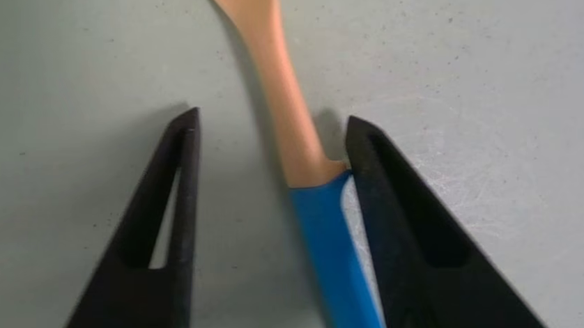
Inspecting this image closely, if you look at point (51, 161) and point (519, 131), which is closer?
point (51, 161)

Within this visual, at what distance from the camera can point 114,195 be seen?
11.3 centimetres

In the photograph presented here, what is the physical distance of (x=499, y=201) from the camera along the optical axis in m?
0.137

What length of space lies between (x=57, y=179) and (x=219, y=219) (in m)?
0.043

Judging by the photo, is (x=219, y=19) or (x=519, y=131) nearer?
(x=219, y=19)

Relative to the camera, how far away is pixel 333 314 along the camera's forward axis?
0.123 m

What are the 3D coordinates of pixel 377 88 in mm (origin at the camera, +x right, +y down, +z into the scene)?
(23, -21, 125)

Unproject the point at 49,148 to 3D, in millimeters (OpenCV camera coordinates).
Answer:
(-62, -4, 107)

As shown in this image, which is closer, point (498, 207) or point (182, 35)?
point (182, 35)

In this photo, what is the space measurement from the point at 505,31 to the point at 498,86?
0.015 meters

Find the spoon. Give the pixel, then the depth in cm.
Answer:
(279,104), 11.6 cm

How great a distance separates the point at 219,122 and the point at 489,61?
77 mm

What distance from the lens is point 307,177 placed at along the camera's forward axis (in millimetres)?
118

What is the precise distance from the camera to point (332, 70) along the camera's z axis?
0.398 feet

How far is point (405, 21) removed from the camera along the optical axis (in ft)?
0.406

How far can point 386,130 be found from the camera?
0.127 metres

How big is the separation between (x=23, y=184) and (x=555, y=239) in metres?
0.149

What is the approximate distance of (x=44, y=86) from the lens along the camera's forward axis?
0.343 ft
